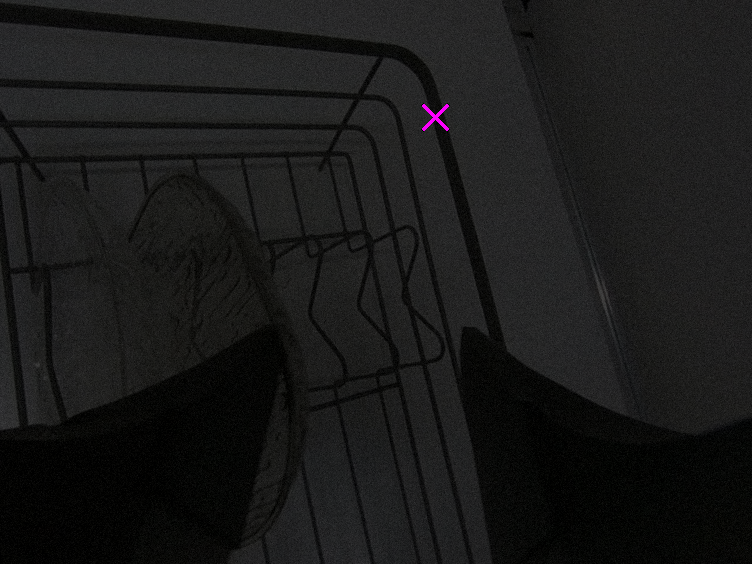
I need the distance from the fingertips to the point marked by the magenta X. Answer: about 165 millimeters
